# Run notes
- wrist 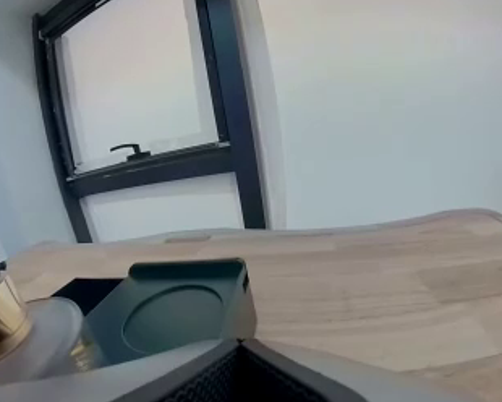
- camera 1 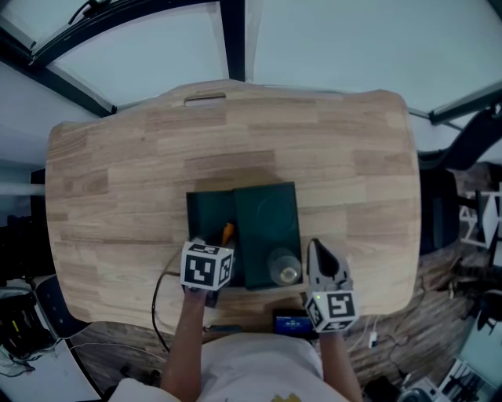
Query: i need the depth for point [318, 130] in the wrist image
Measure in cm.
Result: Approximately 74.8cm.
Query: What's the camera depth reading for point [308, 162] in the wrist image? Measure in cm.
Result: Approximately 78.2cm.
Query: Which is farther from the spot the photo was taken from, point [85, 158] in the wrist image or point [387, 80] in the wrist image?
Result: Point [85, 158] in the wrist image.
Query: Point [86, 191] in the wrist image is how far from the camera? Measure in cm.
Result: Approximately 94.7cm.
